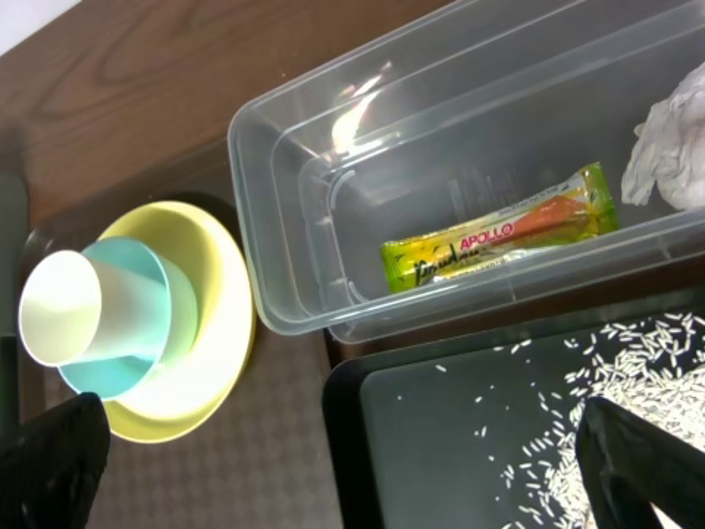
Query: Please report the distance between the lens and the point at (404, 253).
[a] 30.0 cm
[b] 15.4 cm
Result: a
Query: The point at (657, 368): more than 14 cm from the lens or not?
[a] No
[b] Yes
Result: b
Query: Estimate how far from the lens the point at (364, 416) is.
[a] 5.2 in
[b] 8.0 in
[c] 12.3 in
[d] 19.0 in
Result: c
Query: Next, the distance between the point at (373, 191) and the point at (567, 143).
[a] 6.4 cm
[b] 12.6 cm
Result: b
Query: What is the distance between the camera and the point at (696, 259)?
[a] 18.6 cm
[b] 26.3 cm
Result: b
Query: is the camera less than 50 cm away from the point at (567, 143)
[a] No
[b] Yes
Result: b
